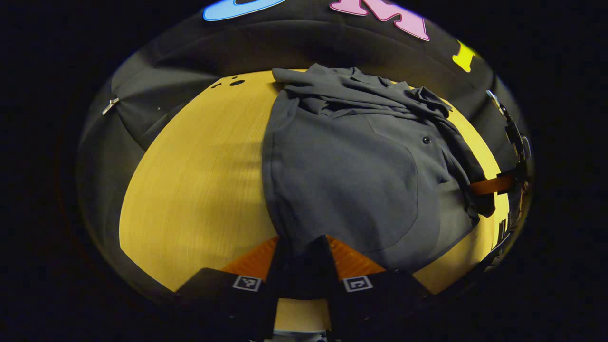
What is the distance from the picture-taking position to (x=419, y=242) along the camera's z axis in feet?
0.388

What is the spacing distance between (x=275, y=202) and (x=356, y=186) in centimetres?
9.1

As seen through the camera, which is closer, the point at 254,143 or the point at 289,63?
the point at 254,143

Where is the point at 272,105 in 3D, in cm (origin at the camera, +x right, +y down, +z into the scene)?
(-6.4, -16.2, 27.8)

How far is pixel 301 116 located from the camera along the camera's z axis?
0.774ft

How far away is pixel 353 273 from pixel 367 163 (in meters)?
0.150

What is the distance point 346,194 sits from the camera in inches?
6.23

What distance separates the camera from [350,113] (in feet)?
0.775

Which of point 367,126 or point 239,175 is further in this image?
point 367,126

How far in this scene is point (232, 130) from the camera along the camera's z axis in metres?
0.236

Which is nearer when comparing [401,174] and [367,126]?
[401,174]

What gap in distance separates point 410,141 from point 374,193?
13.9cm

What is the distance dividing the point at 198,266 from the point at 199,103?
0.459 meters

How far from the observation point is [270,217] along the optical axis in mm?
149

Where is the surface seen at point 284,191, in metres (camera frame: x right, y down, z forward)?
(-0.021, 0.020, 0.162)

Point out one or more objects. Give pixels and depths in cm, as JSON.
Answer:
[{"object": "garment", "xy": [346, 171], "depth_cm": 17.6}, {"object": "table", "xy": [199, 180], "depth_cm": 17.9}]

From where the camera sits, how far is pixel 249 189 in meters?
0.173

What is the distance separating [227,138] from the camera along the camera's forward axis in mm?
225
